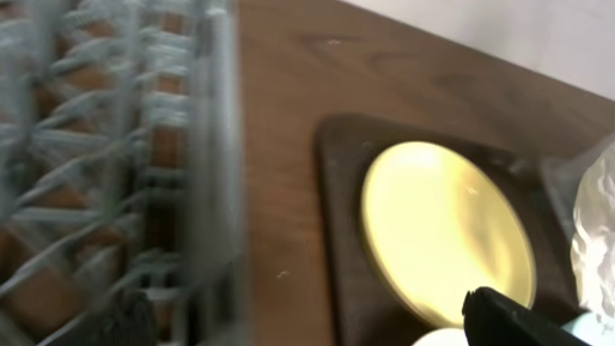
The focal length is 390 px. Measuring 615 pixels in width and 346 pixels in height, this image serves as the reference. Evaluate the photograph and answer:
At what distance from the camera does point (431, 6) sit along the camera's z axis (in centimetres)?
53.5

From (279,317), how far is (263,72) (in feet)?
0.77

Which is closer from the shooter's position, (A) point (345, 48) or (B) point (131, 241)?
(B) point (131, 241)

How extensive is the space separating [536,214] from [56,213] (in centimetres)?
47.4

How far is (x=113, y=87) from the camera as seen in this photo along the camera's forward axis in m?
0.29

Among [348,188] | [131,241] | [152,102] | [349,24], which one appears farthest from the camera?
[349,24]

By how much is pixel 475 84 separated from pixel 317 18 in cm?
25.0

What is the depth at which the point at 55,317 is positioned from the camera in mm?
211

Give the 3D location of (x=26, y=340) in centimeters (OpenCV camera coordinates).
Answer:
(-14.8, 8.8, 20.2)

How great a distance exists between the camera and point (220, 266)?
178mm

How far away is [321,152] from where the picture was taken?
1.175ft

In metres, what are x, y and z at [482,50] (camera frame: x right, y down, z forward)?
(0.277, -0.193, 0.612)

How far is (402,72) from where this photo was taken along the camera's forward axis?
49.2 cm

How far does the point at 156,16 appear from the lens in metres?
0.34

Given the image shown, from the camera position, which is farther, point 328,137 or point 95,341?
point 328,137

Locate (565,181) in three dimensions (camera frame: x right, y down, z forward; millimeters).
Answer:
(328, 11, 491)

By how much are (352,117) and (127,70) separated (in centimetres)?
20.7

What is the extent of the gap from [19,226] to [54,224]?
0.055 feet

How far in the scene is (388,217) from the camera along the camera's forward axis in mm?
346

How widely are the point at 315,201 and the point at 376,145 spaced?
10.3 cm

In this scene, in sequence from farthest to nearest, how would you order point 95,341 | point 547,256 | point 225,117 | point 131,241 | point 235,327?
point 547,256, point 131,241, point 225,117, point 235,327, point 95,341

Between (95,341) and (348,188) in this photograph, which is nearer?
(95,341)

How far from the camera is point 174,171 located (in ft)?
0.91
